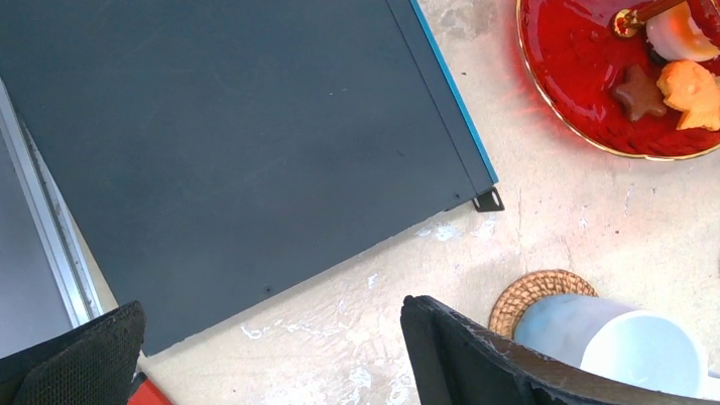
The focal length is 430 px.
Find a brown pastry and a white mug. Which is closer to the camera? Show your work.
Brown pastry: pixel (636, 93), depth ≈ 35.4 cm
White mug: pixel (609, 324), depth ≈ 27.5 cm
Compare the depths: 27.5 < 35.4
Closer: white mug
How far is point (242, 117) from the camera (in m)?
0.306
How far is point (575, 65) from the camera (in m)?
0.362
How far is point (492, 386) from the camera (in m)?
0.085
